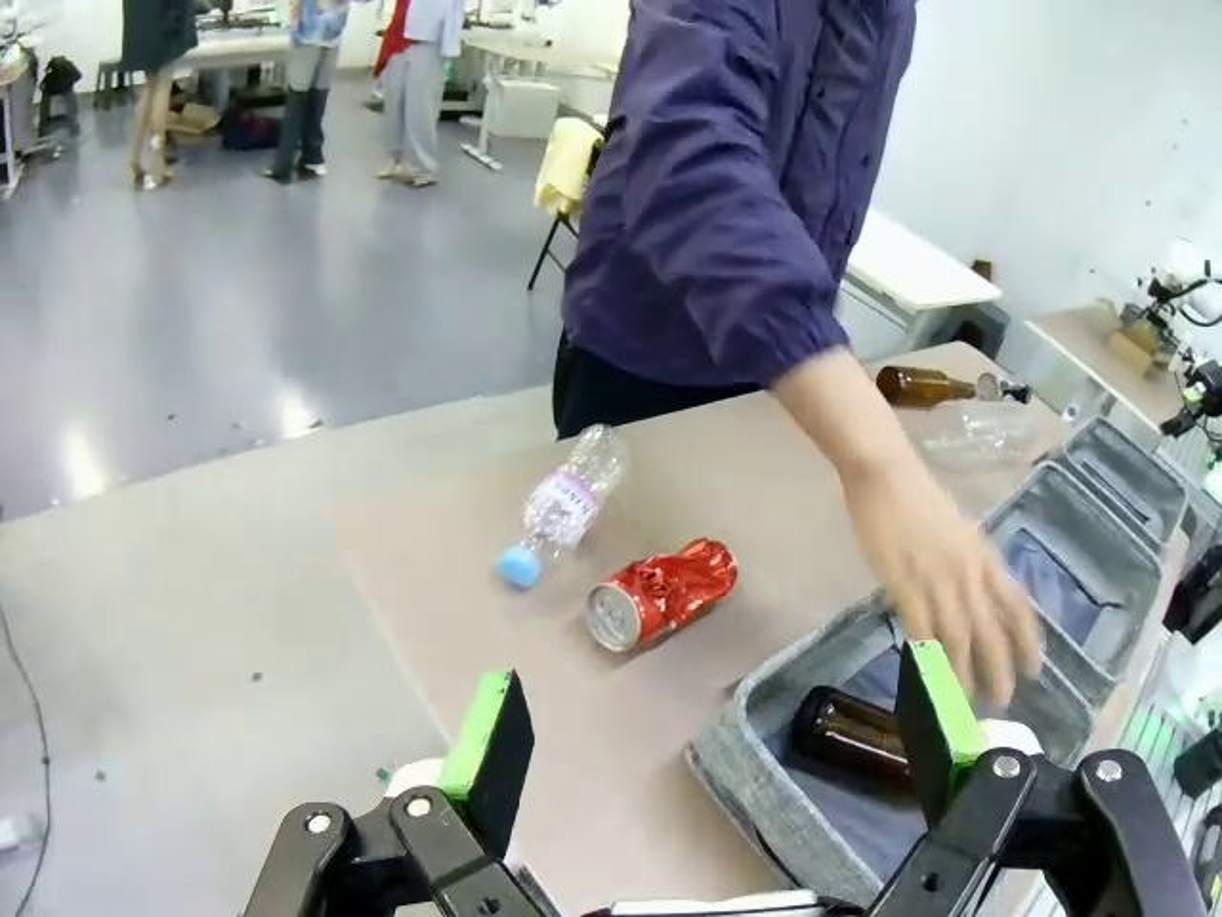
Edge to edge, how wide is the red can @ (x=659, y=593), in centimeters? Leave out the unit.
6.0
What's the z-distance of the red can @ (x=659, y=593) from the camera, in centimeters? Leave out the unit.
50.7
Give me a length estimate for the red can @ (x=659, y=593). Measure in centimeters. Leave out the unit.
13.3
